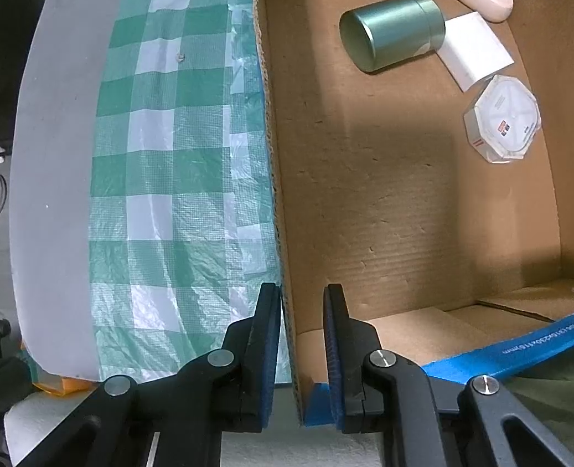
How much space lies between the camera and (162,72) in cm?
21.3

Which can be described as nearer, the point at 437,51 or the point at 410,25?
the point at 410,25

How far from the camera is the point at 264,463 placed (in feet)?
1.707

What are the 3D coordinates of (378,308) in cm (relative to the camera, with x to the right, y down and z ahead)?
(5.8, 4.9, 20.8)

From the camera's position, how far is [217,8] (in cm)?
21.5

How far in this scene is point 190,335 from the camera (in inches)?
8.18

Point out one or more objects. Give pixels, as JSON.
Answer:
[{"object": "box", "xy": [270, 142]}]

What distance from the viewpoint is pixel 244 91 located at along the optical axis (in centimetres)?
21.2

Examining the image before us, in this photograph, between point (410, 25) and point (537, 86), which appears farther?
point (537, 86)

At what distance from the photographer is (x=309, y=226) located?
8.27 inches

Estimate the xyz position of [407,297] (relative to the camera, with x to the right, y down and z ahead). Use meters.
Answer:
(0.077, 0.042, 0.208)

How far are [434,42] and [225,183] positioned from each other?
0.169m

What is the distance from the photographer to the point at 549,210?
0.210 m

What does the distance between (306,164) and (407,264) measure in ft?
0.300

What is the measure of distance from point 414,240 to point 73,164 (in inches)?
9.73

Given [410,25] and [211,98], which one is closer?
[410,25]

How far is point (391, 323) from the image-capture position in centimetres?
19.2

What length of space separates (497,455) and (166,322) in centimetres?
20.2
